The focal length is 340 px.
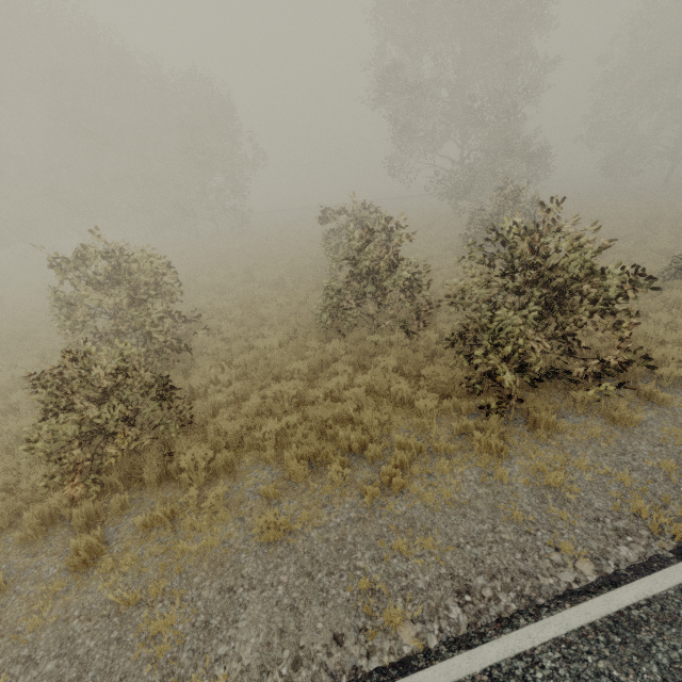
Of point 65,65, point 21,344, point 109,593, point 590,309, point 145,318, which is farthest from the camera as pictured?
point 65,65

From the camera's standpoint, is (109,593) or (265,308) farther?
(265,308)

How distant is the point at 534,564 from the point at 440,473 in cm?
166

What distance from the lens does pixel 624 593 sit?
3.79m

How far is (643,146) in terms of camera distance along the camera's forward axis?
3188 cm

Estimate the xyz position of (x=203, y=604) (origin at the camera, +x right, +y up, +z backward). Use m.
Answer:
(-1.70, -3.26, -4.21)

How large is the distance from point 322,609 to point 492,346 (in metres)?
4.74

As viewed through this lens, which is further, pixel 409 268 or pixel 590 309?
pixel 409 268

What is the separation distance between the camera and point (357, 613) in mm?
3980

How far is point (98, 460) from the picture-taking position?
6367mm

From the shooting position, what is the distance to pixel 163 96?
86.6 ft

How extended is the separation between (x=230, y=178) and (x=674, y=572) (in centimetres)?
2962

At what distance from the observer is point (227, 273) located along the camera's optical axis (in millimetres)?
18922

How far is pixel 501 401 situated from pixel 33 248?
108ft

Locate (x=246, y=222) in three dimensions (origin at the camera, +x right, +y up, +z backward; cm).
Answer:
(-818, 1031, -2958)

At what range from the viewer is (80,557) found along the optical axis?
183 inches

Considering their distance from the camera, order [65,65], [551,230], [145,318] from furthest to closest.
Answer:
[65,65] → [145,318] → [551,230]

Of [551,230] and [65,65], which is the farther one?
[65,65]

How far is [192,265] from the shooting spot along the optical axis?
1988 cm

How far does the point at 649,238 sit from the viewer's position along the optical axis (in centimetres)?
1727

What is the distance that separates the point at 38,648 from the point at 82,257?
25.1 feet
